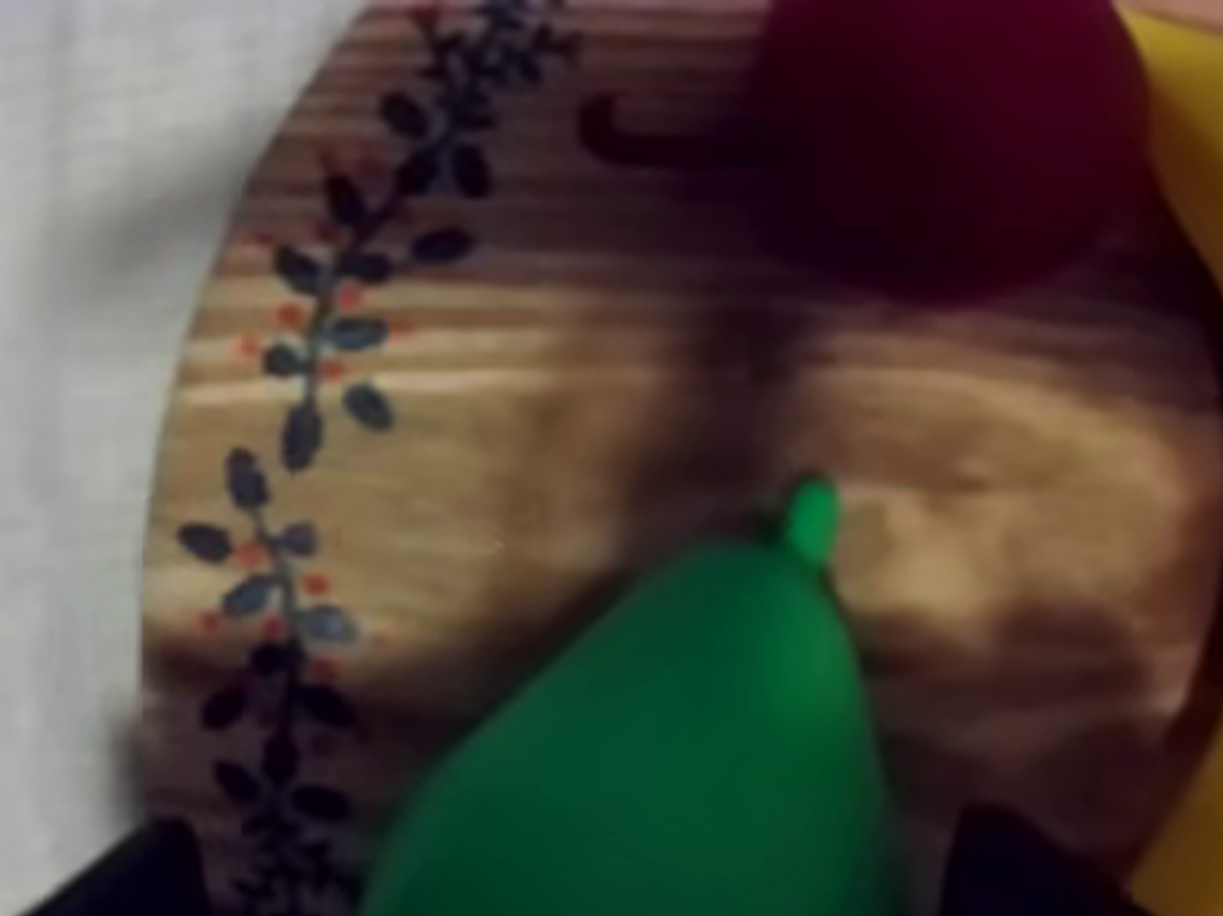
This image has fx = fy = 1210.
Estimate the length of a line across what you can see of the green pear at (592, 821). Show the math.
Real size: about 5.1 cm
Edge pixels: (397, 821), (893, 821)
Apparent size = 893 - 397 = 496 px
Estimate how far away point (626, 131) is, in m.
0.147
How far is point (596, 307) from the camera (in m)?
0.151
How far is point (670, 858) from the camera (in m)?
0.112
